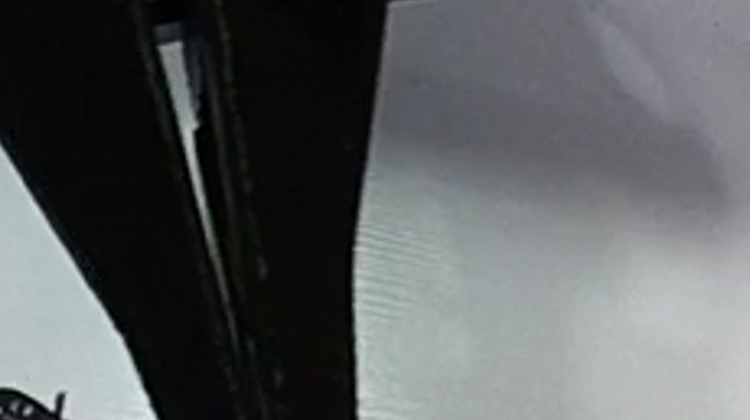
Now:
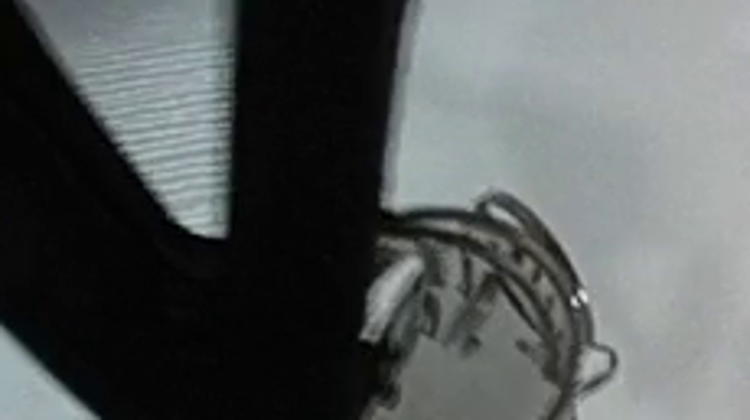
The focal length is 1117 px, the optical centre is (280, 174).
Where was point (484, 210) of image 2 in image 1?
out of view
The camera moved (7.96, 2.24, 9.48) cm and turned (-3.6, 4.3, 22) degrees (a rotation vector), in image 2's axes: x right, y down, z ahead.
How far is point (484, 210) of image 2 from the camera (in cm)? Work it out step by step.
In image 1: out of view, so can't triangulate
Estimated depth ≈ 36.7 cm
